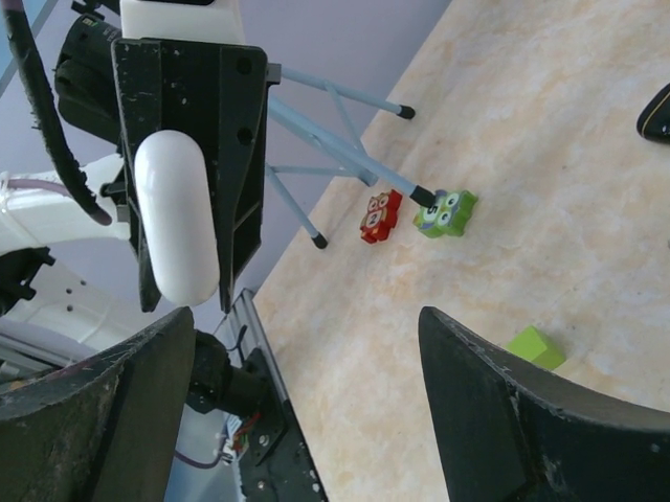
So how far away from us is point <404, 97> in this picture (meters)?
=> ~0.763 meters
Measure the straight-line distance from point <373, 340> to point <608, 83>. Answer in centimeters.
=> ~35.0 centimeters
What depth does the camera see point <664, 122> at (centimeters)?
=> ~34.4 centimeters
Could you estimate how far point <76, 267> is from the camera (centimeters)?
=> ~79.6 centimeters
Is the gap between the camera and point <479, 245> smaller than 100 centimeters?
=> yes
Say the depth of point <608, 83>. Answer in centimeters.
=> ~43.2 centimeters
